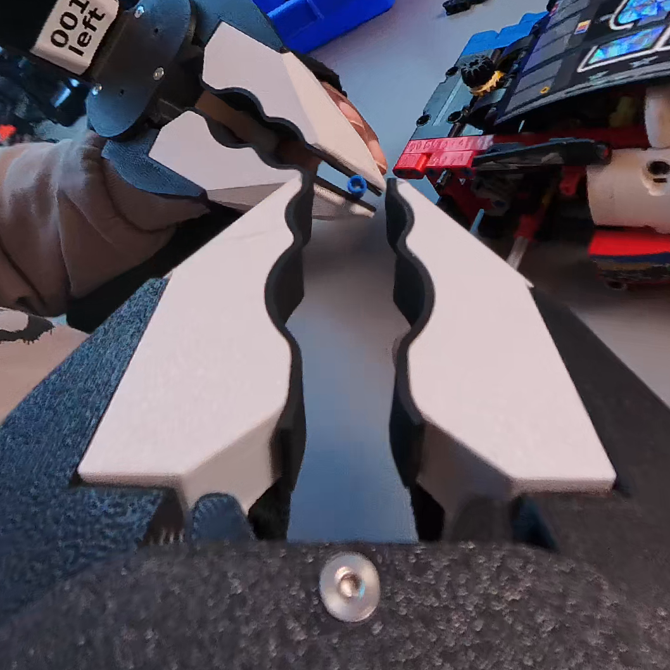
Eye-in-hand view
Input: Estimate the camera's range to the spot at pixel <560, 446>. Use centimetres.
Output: Roughly 7.0 centimetres from the viewpoint.
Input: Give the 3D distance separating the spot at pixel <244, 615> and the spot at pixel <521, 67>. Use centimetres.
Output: About 18.5 centimetres.
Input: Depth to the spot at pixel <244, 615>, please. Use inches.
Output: 2.1 inches, roughly.
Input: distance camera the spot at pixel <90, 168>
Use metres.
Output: Around 0.314 metres.
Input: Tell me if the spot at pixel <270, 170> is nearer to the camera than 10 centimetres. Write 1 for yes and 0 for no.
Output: 0
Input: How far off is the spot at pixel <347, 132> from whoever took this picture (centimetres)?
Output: I'd estimate 16.2 centimetres.
